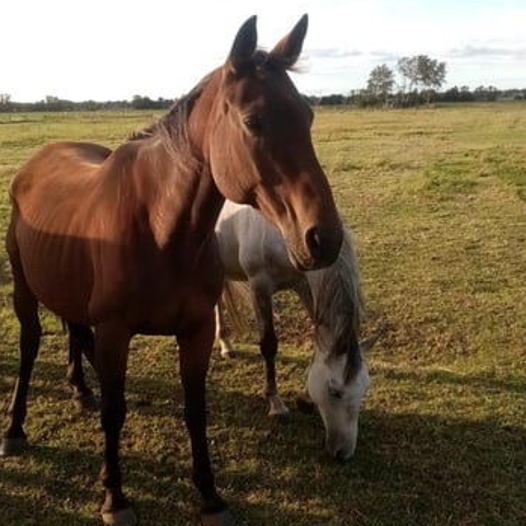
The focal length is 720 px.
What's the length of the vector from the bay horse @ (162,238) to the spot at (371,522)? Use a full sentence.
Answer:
Taking depth into account, the bay horse @ (162,238) and the spot at (371,522) are 5 feet apart.
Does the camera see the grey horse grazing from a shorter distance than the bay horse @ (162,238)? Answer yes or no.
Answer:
no
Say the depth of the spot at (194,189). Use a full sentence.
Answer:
The spot at (194,189) is at a depth of 8 feet.
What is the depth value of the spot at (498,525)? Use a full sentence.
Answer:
Along the camera's viewing axis, the spot at (498,525) is 9 feet out.
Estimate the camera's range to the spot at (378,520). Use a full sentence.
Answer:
Along the camera's viewing axis, the spot at (378,520) is 9 feet out.
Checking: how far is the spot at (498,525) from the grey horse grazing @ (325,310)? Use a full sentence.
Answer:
The actual distance between the spot at (498,525) and the grey horse grazing @ (325,310) is close to 3 feet.
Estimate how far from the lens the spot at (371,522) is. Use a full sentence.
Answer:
The distance from the camera to the spot at (371,522) comes out to 9 feet.
